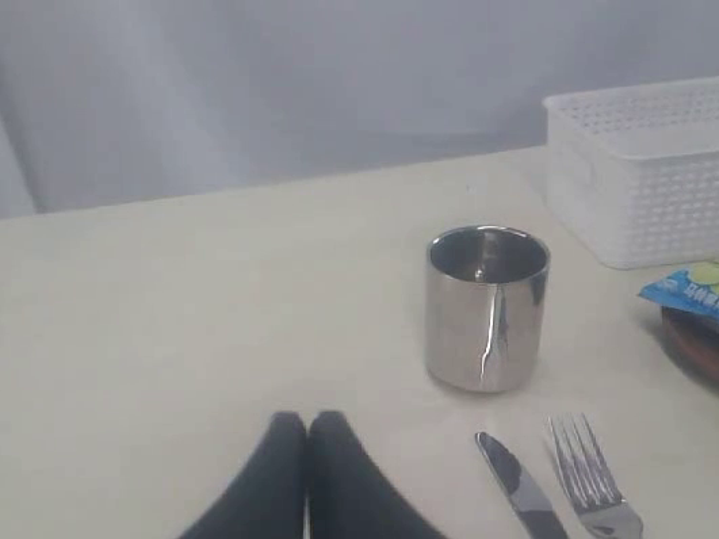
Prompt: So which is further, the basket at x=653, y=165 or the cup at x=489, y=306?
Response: The basket.

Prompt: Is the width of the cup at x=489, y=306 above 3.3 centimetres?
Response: Yes.

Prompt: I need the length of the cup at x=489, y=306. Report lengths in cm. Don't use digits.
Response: Nine centimetres.

